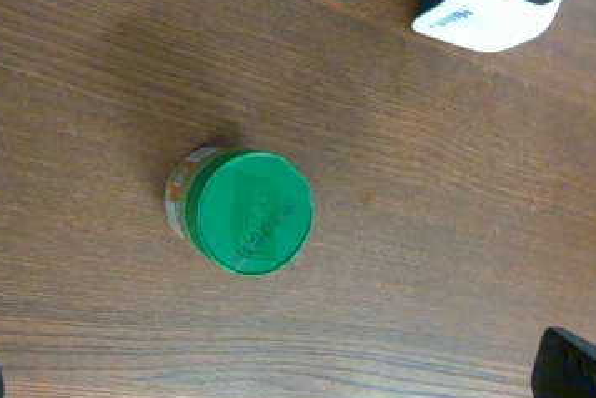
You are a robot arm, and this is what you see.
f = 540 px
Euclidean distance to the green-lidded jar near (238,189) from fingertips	183 millimeters
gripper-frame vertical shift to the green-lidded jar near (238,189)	down: 58 millimeters
